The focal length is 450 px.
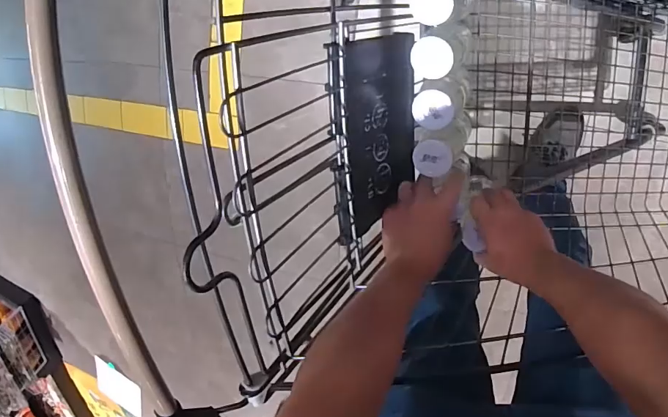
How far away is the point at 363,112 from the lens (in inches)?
19.07

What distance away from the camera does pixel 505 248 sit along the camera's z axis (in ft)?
1.615

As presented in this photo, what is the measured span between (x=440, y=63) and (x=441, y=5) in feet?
0.221

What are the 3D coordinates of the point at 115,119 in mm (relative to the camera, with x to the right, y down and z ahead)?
(-765, -277, 1398)

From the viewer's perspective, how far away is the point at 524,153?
1140 millimetres

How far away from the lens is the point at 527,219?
509 mm

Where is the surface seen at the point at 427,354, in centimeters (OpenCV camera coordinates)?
(14.6, 24.2, 71.0)

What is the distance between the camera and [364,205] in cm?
52.5

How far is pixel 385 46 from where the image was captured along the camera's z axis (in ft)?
1.706

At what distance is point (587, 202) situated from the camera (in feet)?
3.707

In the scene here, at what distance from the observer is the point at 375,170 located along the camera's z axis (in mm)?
530

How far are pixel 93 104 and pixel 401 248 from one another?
1274mm

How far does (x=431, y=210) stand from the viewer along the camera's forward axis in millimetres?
524

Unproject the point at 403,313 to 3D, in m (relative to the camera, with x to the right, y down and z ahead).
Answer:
(0.068, 0.109, 0.455)
